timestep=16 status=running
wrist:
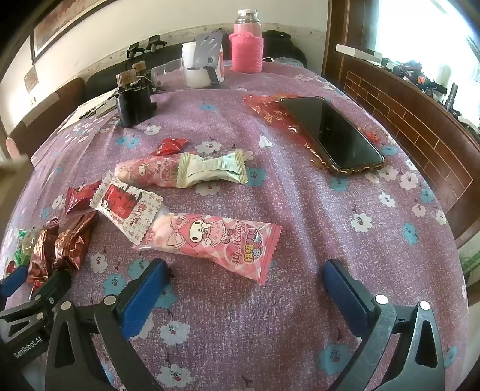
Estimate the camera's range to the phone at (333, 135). The depth is 7.2 in.
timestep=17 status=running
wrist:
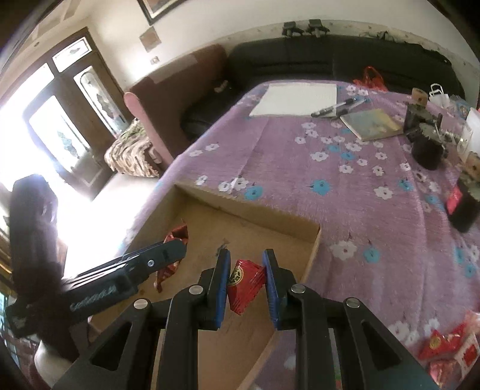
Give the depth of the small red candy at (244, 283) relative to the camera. The depth is 3.8 in.
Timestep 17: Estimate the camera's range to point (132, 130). Maybe 70.3 in.
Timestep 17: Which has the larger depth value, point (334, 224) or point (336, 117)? Farther: point (336, 117)
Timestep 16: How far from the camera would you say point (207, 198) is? Approximately 5.6 in.
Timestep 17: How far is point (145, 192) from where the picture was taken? Point (145, 192) sits about 64.5 in away.
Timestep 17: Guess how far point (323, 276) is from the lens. 6.3 in from the camera.
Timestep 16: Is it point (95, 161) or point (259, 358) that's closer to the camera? Closer: point (259, 358)
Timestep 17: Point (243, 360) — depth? Estimated at 5.1 in.
